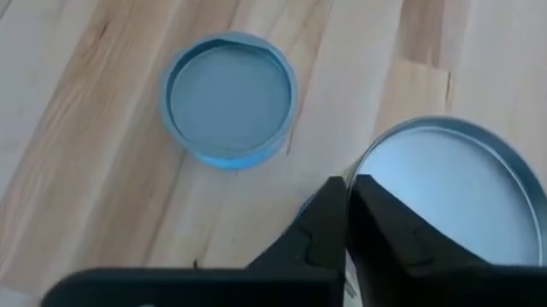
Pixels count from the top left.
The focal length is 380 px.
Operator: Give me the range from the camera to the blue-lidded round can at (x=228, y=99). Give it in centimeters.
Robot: 18.9 cm.
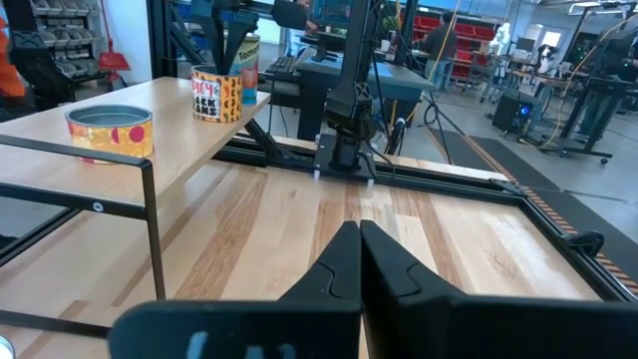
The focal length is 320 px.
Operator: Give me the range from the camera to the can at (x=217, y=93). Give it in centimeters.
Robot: 38.9 cm.
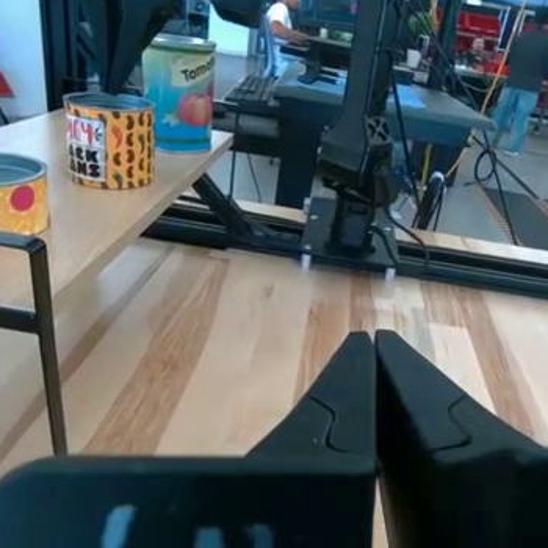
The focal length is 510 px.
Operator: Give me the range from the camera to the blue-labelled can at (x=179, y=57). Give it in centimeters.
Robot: 43.5 cm.
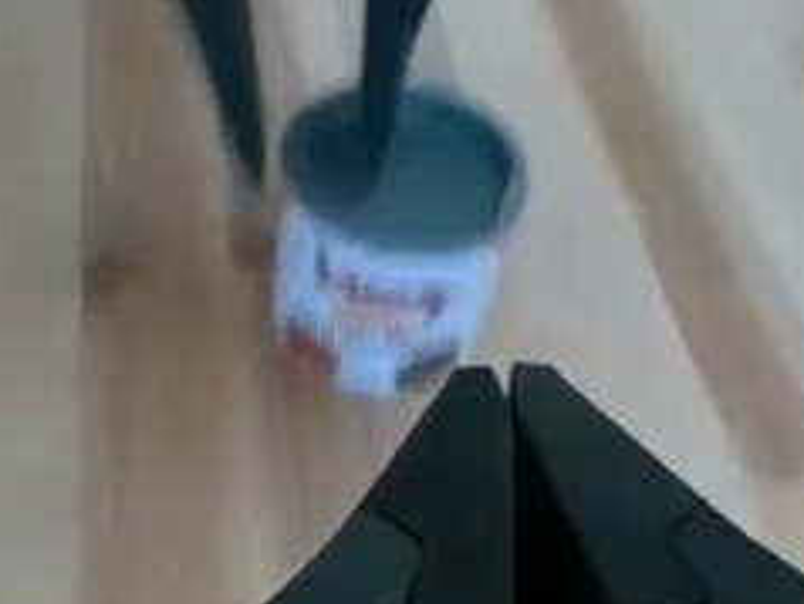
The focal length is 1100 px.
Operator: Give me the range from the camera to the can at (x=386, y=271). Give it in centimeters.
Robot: 26.8 cm.
